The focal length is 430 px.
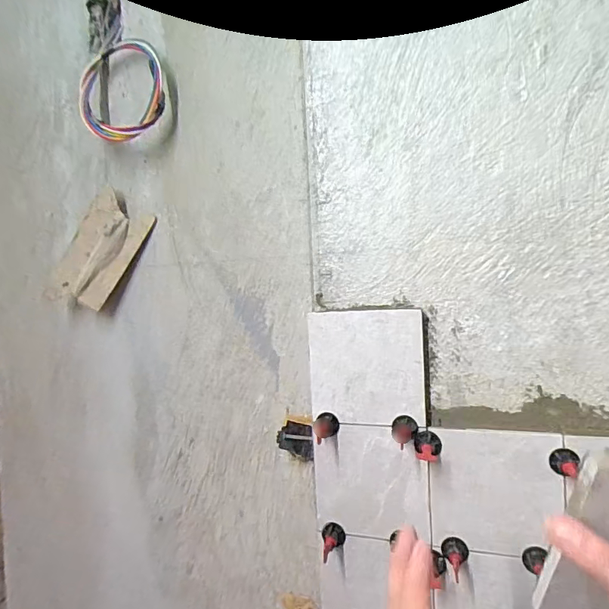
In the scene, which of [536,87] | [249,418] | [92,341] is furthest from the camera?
[92,341]

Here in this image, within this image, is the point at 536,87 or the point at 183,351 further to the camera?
the point at 183,351

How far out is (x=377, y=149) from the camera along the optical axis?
1.846 feet

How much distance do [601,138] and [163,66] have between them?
59.1 centimetres

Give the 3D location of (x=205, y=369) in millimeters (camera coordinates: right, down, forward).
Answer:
(-151, 98, 658)

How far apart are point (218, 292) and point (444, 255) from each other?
32.5 centimetres

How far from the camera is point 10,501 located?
2.587 ft

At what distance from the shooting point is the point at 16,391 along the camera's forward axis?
77.9 cm

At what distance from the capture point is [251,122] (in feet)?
2.012

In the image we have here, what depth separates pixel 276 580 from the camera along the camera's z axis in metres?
0.638

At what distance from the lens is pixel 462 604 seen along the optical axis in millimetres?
537

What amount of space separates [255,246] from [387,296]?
7.96 inches

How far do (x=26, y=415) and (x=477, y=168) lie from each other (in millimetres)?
841

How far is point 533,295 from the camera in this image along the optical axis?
20.32 inches

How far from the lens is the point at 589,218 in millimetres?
494

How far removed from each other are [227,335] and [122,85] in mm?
421

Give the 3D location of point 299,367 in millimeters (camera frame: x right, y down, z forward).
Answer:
(-7, 89, 612)

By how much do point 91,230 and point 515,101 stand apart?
60.9 centimetres

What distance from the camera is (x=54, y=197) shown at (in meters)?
0.730

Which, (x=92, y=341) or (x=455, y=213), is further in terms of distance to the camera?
(x=92, y=341)

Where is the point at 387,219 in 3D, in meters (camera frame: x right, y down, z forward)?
(0.109, -0.111, 0.563)

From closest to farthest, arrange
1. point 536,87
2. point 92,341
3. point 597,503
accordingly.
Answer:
point 597,503 < point 536,87 < point 92,341

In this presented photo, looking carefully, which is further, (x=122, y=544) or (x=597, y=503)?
(x=122, y=544)
